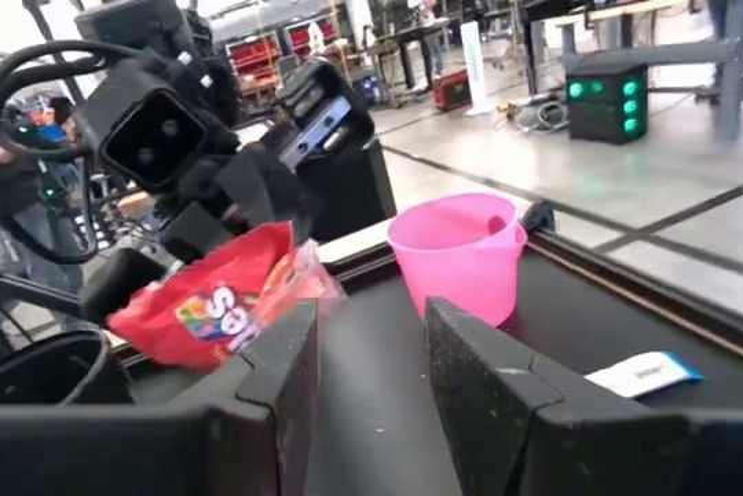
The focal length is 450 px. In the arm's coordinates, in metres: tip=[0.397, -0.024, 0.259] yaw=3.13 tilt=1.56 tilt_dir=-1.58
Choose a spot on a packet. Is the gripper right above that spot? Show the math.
Packet: pixel (220, 310)
Spot straight below the gripper: below the picture
Gap right in the picture ≈ -0.049 m
Gap up in the picture ≈ 0.034 m
Picture right, in the arm's axes = (cos(yaw), sin(yaw)) = (cos(3.13), sin(3.13)) = (-1.000, 0.012)
Picture up, in the arm's axes = (-sin(yaw), cos(yaw)) = (-0.012, -1.000)
Move = gap right · picture right + gap up · picture up = -0.049 · (-1.000, 0.012) + 0.034 · (-0.012, -1.000) = (0.049, -0.035) m
Target = tip + move = (0.397, -0.024) + (0.049, -0.035) = (0.446, -0.059) m
Distance to move = √(0.049² + (-0.035)²) = 0.060 m
Lined up (within 0.02 m)? 0.060 ≥ 0.02, so no
